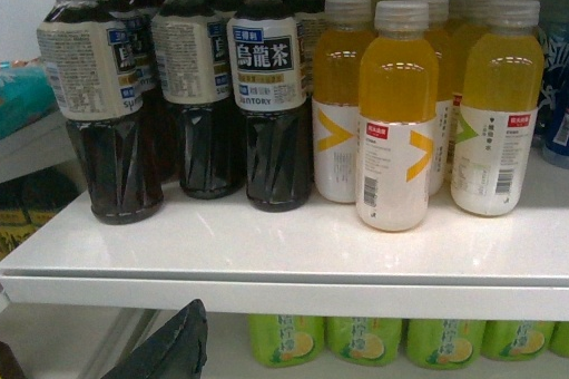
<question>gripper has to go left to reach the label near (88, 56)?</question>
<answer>Yes</answer>
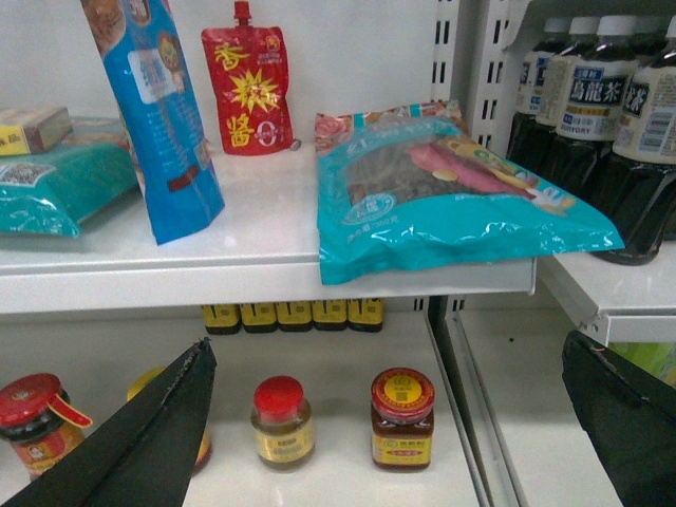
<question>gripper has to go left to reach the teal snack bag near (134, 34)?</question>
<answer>Yes</answer>
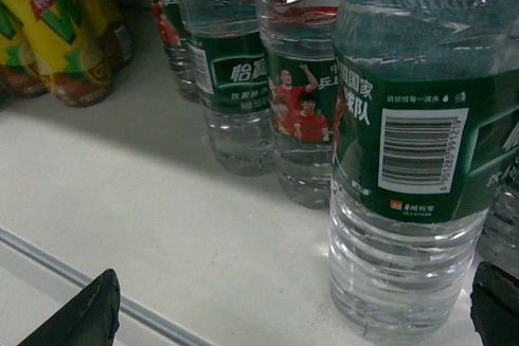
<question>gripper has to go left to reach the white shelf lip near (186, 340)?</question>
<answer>Yes</answer>
